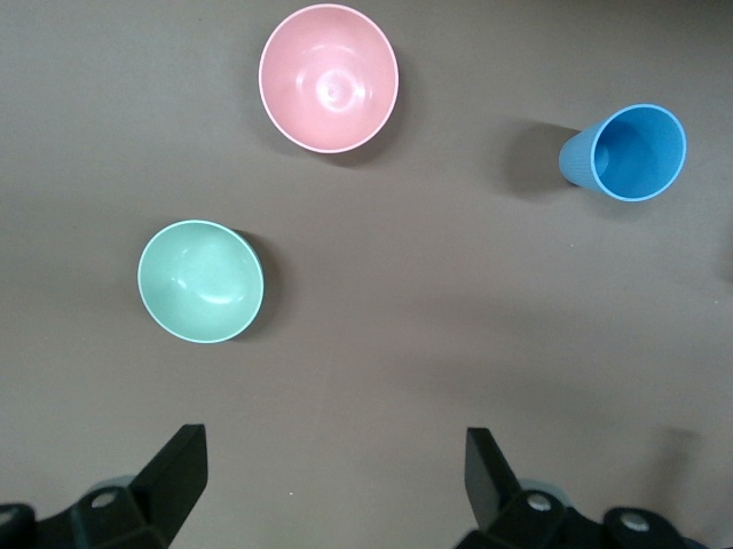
Question: In which direction and by how much should the end effector translate sideways to align with the pale green bowl at (199, 271)?
(A) 18.5 centimeters right
(B) 18.5 centimeters left
Answer: (B)

Question: would 80 centimeters of forward travel leave the gripper short of the pale green bowl at (199, 271)
(A) Yes
(B) No
Answer: (B)

Question: How far vertically does the pale green bowl at (199, 271) sit from the gripper's forward line, in the gripper's own frame?
(A) 2.4 centimeters down
(B) 2.4 centimeters up
Answer: (B)

